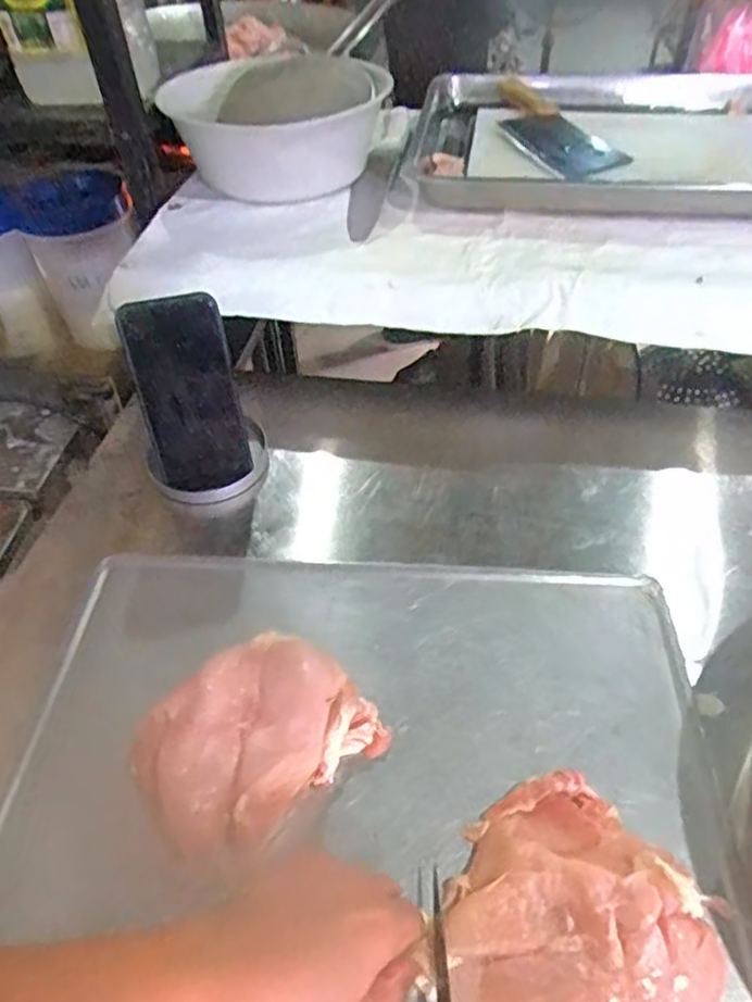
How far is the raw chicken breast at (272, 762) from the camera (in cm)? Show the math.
Edge pixels: (155, 821), (344, 670)
Physical size ~ 15.9 cm
Size in the image = sqrt((344 - 155)**2 + (821 - 670)**2) = 242 px
Focal length ~ 690 px
Depth = focal length * physical size / size in the image = 690 * 15.9 / 242 = 45.3 cm
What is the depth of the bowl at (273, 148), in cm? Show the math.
Edge pixels: (155, 93), (391, 91)
Physical size ~ 30.4 cm
Size in the image = sqrt((391 - 155)**2 + (93 - 91)**2) = 236 px
Depth = focal length * physical size / size in the image = 690 * 30.4 / 236 = 88.9 cm
